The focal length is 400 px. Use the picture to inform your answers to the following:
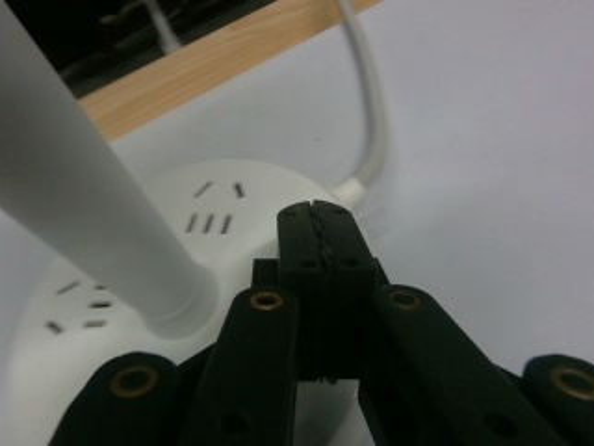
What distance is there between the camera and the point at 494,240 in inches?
5.71

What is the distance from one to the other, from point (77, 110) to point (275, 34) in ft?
0.770

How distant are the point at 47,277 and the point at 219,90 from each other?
13.9 cm

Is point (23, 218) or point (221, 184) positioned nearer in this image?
point (23, 218)

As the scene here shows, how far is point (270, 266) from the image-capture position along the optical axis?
0.307 ft

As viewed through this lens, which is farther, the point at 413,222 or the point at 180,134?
the point at 180,134

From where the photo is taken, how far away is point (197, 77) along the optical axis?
0.267m

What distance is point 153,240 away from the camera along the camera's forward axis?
0.091 m

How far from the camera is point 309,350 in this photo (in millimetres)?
81

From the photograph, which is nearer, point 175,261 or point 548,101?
point 175,261

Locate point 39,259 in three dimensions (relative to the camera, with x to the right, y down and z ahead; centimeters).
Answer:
(-12.2, 1.7, 18.3)

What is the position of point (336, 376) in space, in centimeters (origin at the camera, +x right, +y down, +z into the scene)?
(0.8, 3.1, 8.2)

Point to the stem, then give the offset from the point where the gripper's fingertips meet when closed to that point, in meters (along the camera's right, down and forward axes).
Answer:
(38, 158), offset (-0.045, -0.018, -0.051)

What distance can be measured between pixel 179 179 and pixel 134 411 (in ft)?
0.356

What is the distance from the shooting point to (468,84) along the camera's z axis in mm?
190

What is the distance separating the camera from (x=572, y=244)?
0.457 feet

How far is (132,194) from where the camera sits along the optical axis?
0.271 feet

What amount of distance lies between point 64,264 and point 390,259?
116 mm
